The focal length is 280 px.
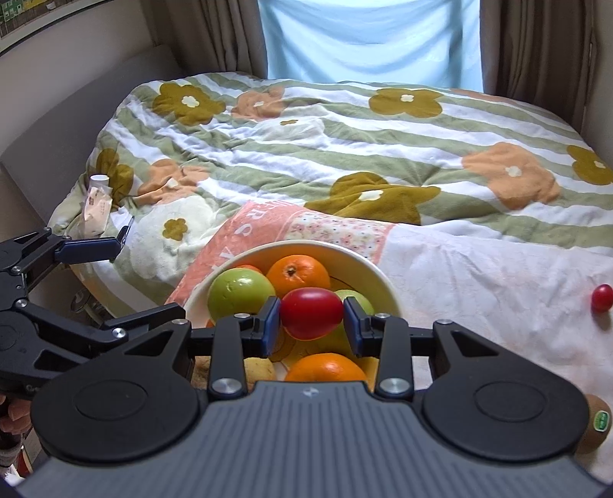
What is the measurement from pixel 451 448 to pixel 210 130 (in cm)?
108.7

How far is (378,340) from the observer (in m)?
0.096

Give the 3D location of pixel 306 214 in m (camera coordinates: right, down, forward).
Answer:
(-0.003, -0.025, 0.347)

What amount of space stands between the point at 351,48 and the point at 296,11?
13.73 inches

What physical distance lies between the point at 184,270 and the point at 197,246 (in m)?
0.061

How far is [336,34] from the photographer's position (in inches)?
45.75

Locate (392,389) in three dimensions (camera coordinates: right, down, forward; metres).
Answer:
(0.018, 0.034, 0.055)

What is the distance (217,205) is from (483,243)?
24.56 inches

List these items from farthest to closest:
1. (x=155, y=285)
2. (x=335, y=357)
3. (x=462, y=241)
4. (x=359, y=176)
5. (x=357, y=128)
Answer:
(x=357, y=128)
(x=359, y=176)
(x=155, y=285)
(x=462, y=241)
(x=335, y=357)

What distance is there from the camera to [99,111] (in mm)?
897

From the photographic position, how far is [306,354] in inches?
8.75

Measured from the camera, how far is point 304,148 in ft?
2.646

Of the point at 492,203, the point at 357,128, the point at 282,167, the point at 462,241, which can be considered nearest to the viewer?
the point at 462,241

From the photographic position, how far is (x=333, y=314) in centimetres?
13.4

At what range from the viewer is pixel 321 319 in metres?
0.132

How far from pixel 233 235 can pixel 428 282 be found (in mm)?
221

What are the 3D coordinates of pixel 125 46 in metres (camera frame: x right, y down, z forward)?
(-0.948, -0.971, 0.996)

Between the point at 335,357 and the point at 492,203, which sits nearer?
the point at 335,357

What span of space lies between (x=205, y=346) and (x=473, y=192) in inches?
24.76

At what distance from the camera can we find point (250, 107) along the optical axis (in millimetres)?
1062

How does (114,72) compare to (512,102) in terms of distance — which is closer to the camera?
(512,102)

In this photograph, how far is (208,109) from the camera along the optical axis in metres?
1.041

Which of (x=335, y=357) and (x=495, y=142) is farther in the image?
(x=495, y=142)
